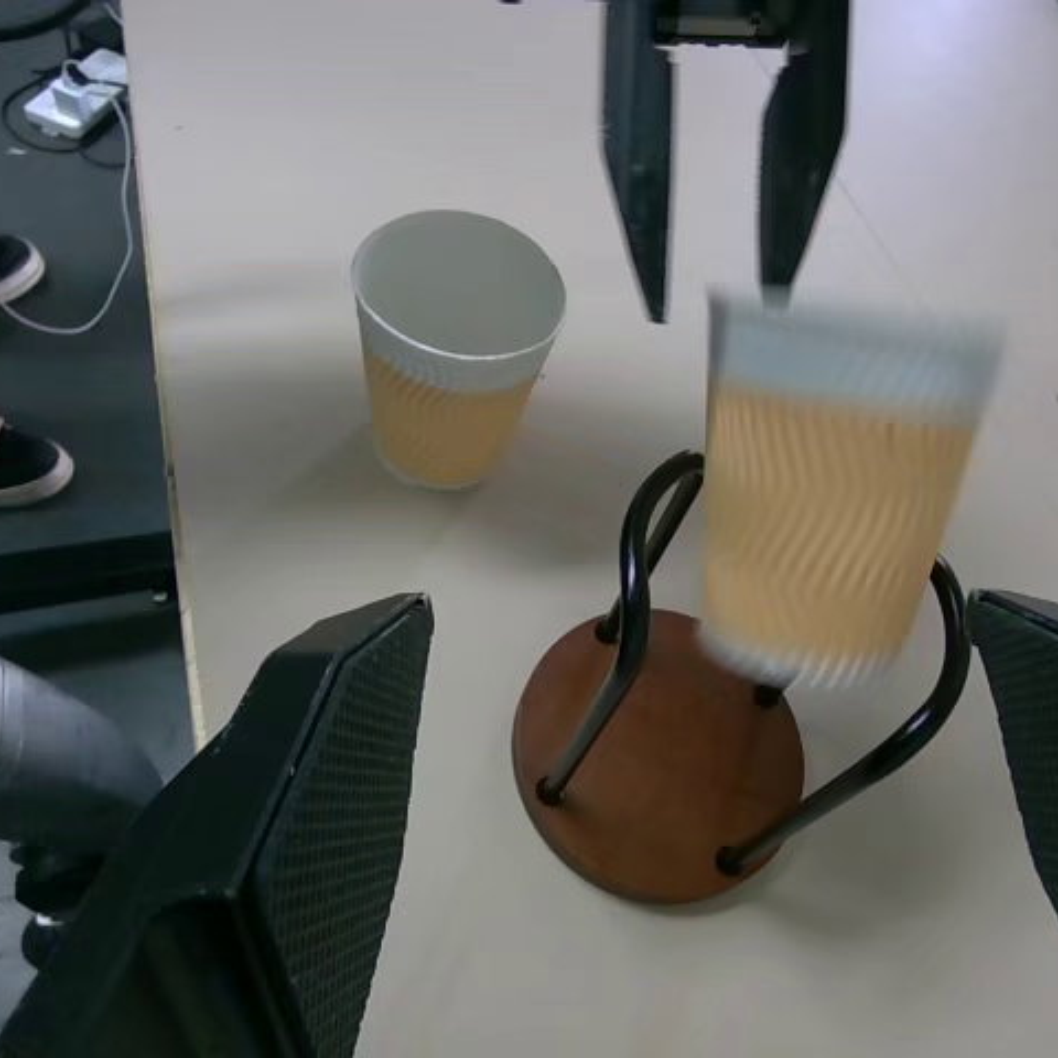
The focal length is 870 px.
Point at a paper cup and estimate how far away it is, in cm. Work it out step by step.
Location: (459, 298)
Opposite edges: (458, 212), (458, 488)
Span in the image = 488 - 212 = 276 px
Physical span ≈ 10.3 cm
Depth = focal length × physical span / span in the image = 870 × 10.3 / 276 = 32.5 cm
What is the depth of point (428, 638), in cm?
10.3
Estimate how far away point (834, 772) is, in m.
0.32
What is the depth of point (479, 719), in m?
0.30
